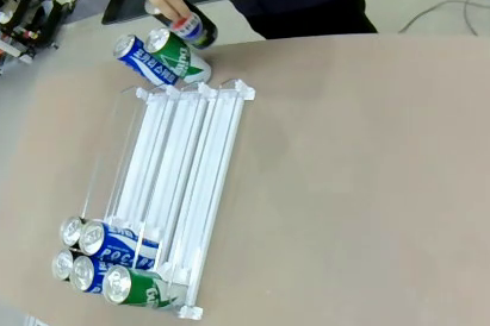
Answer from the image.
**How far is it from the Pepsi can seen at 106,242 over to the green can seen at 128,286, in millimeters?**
About 86 millimeters apart.

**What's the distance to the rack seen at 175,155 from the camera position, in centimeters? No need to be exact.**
I'd estimate 74 centimeters.

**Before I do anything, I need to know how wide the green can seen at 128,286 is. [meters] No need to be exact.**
I'd say 0.05 meters.

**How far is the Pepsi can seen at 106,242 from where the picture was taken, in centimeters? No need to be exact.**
60 centimeters, roughly.

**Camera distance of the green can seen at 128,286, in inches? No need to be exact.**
Close to 22 inches.

